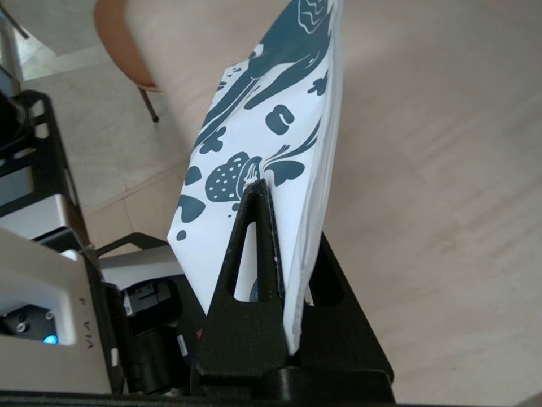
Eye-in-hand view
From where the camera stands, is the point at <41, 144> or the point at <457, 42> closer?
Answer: The point at <457, 42> is the nearer one.
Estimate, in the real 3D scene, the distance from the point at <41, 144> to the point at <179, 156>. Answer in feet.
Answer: It comes to 2.4 feet.
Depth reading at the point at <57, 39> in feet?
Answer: Roughly 5.3 feet from the viewpoint.
